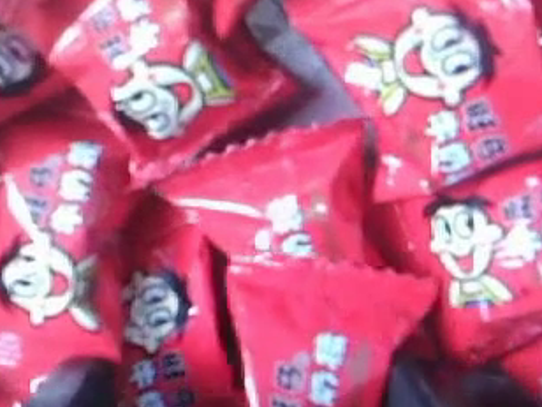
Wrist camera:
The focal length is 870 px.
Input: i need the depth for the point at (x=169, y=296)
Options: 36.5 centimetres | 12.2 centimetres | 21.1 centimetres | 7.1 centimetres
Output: 12.2 centimetres
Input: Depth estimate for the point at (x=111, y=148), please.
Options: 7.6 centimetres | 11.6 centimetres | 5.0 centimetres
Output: 11.6 centimetres
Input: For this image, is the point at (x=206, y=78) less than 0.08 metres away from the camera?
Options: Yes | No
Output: No
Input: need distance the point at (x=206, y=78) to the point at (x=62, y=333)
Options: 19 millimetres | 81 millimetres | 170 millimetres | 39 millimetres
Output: 39 millimetres
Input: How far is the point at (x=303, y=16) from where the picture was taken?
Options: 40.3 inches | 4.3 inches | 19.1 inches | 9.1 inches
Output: 4.3 inches
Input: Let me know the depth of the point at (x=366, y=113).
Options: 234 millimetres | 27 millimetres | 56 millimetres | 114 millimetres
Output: 114 millimetres
